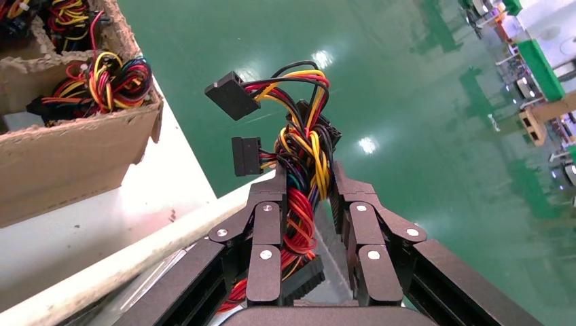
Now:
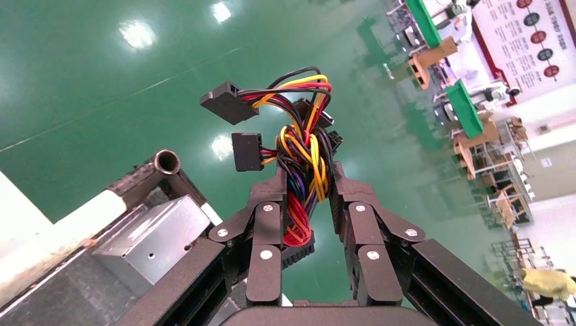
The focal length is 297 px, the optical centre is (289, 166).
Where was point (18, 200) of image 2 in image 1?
[197, 181]
